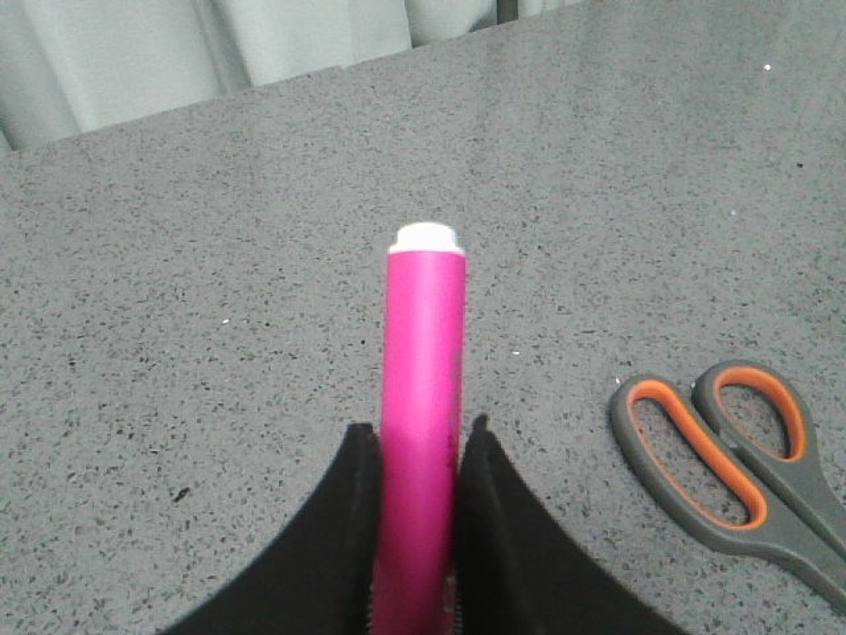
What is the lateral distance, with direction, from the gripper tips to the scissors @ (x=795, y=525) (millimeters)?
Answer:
128 to the right
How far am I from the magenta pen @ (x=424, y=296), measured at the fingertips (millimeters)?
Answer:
34
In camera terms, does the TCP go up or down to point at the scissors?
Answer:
down
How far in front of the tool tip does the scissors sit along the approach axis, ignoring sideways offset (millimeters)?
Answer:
83
